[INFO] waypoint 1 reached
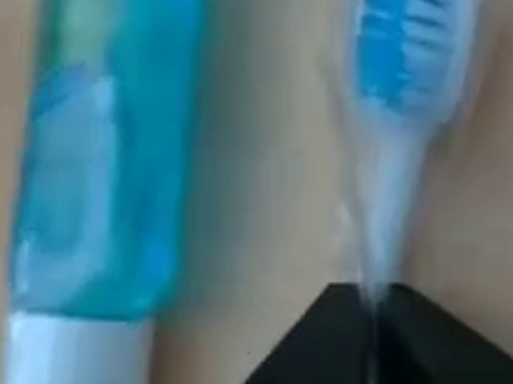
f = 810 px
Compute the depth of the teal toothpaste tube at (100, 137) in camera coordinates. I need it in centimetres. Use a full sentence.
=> In camera coordinates, the teal toothpaste tube at (100, 137) has a depth of 12.5 centimetres.
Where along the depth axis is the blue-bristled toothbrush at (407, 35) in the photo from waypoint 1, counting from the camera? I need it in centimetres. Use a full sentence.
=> Seen from the camera, the blue-bristled toothbrush at (407, 35) in the photo from waypoint 1 lies at a depth of 10.4 centimetres.
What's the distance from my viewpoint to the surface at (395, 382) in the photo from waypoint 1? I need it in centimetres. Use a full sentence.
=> The depth of the surface at (395, 382) in the photo from waypoint 1 is 9.0 centimetres.
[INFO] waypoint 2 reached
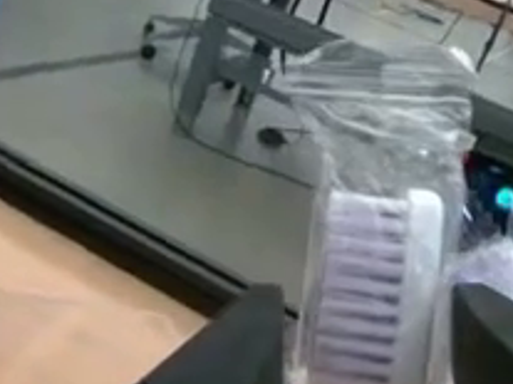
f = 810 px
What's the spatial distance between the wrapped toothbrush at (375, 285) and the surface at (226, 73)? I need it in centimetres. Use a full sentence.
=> The surface at (226, 73) lies at a distance from the wrapped toothbrush at (375, 285) of about 284.9 centimetres.
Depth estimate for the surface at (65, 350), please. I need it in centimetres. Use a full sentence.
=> From the lens, the surface at (65, 350) is about 34.3 centimetres away.
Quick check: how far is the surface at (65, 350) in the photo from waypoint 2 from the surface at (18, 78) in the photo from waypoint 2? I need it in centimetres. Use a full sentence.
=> The segment joining the surface at (65, 350) in the photo from waypoint 2 and the surface at (18, 78) in the photo from waypoint 2 has a length of 261.1 centimetres.
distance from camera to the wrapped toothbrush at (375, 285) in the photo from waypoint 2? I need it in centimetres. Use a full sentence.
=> The distance from the camera to the wrapped toothbrush at (375, 285) in the photo from waypoint 2 comes out to 11.1 centimetres.
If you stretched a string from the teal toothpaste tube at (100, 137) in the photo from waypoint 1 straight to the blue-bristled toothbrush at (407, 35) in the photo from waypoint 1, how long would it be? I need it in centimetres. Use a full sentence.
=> Measured in 3D, the distance from the teal toothpaste tube at (100, 137) in the photo from waypoint 1 to the blue-bristled toothbrush at (407, 35) in the photo from waypoint 1 is 5.0 centimetres.
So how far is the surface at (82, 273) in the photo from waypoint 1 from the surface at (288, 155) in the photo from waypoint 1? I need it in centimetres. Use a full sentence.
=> The straight-line distance between the surface at (82, 273) in the photo from waypoint 1 and the surface at (288, 155) in the photo from waypoint 1 is 3.7 centimetres.
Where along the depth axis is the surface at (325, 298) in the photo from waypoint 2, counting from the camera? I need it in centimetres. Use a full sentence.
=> Seen from the camera, the surface at (325, 298) in the photo from waypoint 2 lies at a depth of 11.3 centimetres.
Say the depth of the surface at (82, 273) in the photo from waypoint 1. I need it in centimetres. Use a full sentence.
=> The scene depth at the surface at (82, 273) in the photo from waypoint 1 is 12.4 centimetres.
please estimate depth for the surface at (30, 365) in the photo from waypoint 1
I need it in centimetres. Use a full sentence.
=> As far as I can tell, the surface at (30, 365) in the photo from waypoint 1 is 12.7 centimetres from the camera.
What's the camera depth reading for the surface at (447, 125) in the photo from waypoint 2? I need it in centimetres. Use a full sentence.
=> The surface at (447, 125) in the photo from waypoint 2 is at a depth of 11.8 centimetres.
